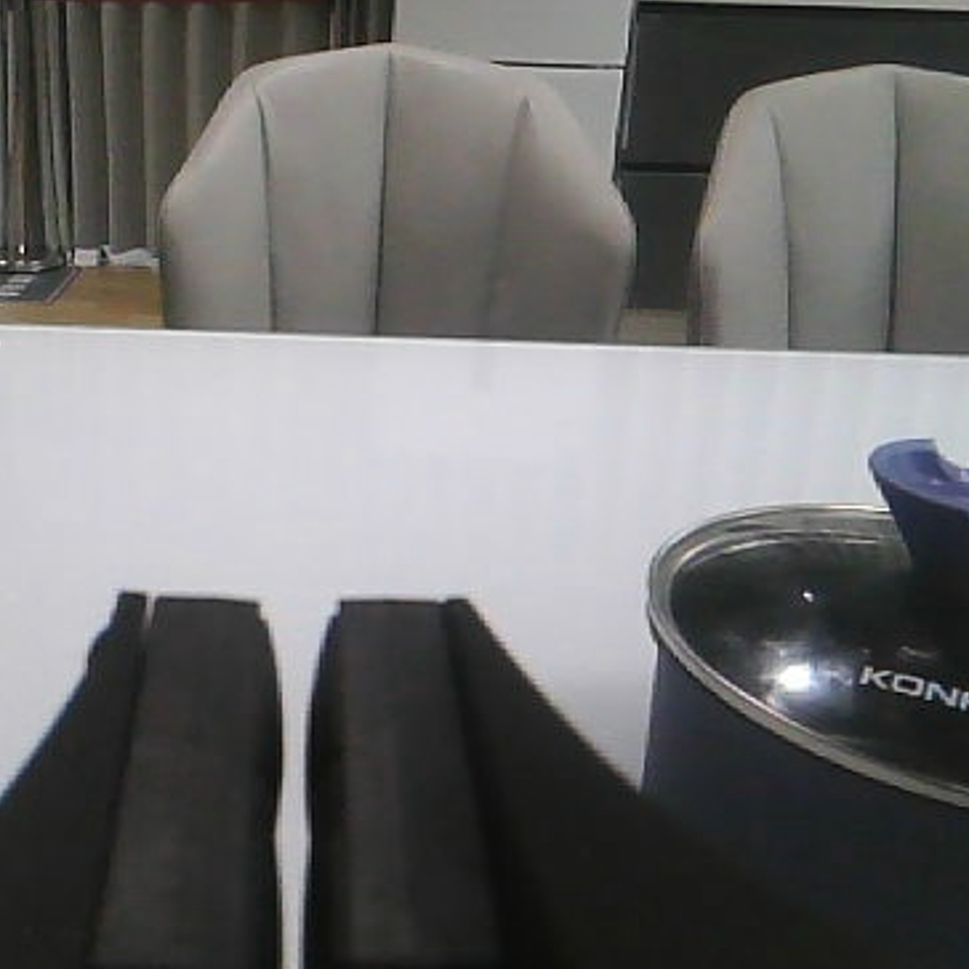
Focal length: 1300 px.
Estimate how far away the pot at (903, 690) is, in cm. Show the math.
True span ≈ 13.3 cm
Opposite edges: (897, 443), (897, 951)
Apparent span = 951 − 443 = 508 px
Distance = focal length × true span / apparent span = 1300 × 13.3 / 508 = 34.0 cm
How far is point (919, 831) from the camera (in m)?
0.304
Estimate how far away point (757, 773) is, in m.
0.332
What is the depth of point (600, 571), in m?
0.594
